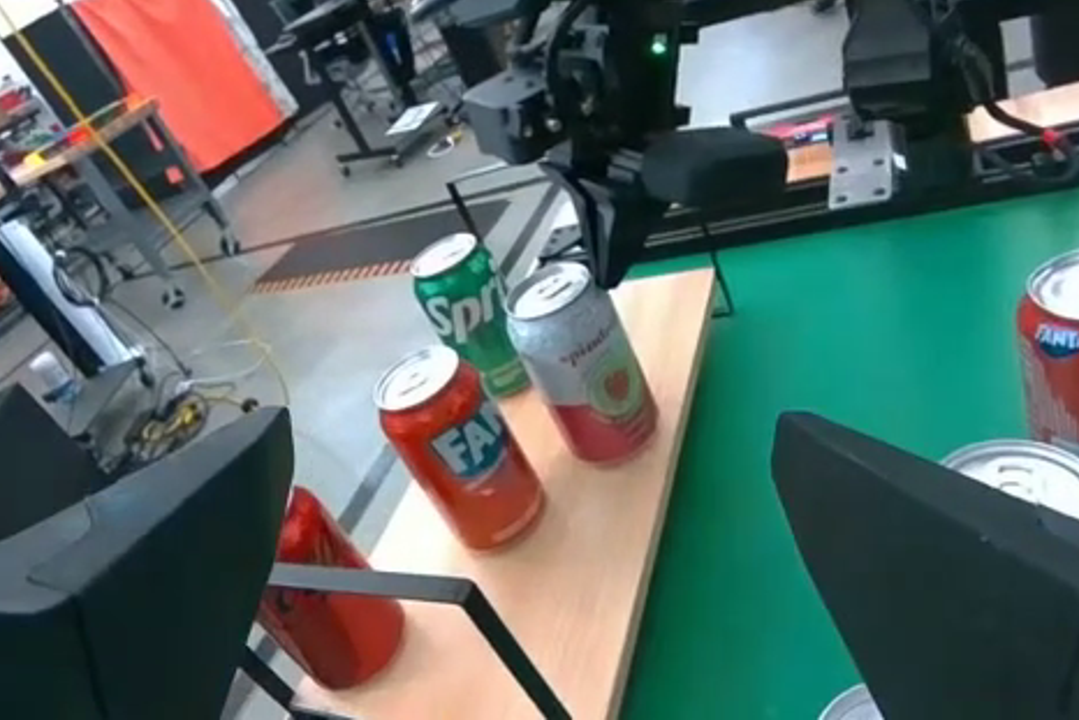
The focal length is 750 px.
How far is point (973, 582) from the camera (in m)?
0.07
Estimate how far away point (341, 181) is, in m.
4.63
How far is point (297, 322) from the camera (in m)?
3.23
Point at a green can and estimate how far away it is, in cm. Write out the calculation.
Location: (457, 283)
Edges: (436, 241), (512, 393)
Apparent span = √((512 − 436)² + (393 − 241)²) = 170 px
Actual span ≈ 13.0 cm
Distance = focal length × actual span ÷ apparent span = 750 × 13.0 ÷ 170 = 57.4 cm
